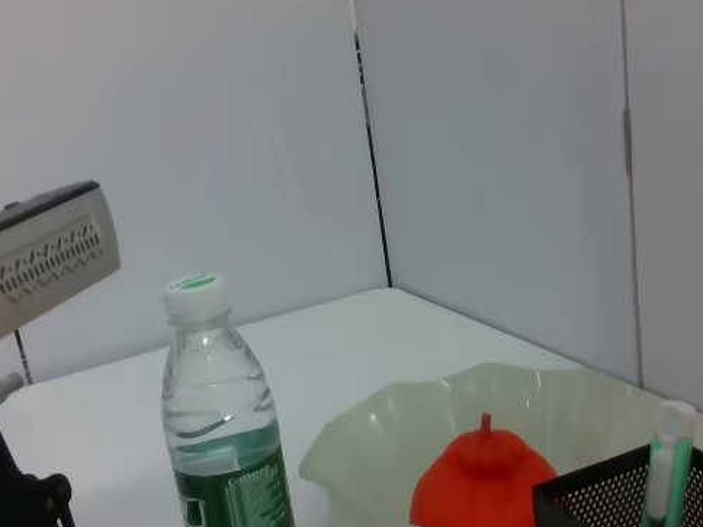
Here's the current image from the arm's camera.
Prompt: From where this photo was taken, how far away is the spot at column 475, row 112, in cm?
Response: About 77.1 cm.

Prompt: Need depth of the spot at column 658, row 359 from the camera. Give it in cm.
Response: 63.7 cm, roughly.

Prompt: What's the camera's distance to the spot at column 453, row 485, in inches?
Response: Estimated at 18.1 in.

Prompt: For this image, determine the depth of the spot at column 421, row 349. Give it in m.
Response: 0.806 m or so.

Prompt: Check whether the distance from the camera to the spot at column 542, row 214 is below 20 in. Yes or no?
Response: no

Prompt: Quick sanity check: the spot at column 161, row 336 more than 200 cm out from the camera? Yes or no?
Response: no

